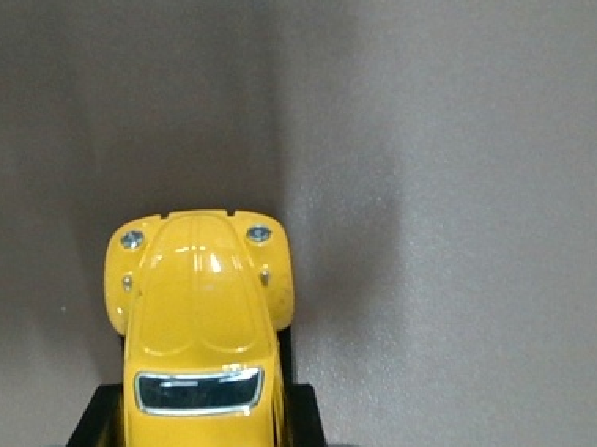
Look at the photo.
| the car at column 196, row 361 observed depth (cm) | 13.2 |
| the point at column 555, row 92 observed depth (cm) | 15.5 |
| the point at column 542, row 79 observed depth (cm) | 15.4 |
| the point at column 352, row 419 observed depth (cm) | 17.3 |
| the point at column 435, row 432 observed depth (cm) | 17.3 |
